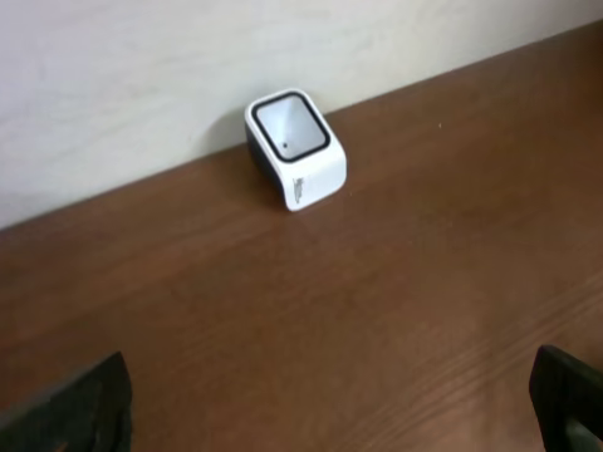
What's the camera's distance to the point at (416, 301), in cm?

44.5

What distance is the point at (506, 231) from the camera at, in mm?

497

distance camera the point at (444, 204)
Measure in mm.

523

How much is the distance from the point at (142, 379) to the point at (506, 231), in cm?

44.6

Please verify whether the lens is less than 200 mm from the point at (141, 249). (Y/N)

N

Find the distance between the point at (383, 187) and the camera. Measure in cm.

53.9

